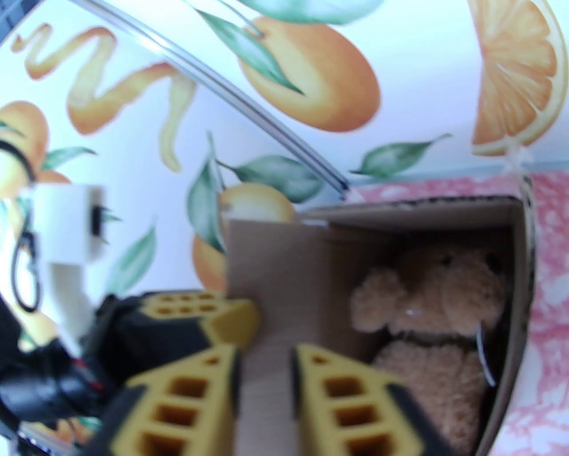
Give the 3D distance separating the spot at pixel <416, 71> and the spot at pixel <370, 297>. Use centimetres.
approx. 31.5 cm

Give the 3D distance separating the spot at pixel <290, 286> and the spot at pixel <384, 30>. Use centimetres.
approx. 33.3 cm

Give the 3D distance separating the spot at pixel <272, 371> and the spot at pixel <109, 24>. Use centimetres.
approx. 72.5 cm

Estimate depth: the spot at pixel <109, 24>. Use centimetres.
approx. 49.2 cm

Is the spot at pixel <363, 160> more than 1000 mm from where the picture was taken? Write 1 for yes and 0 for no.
0

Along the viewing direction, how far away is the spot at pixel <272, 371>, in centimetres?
approx. 17.1 cm

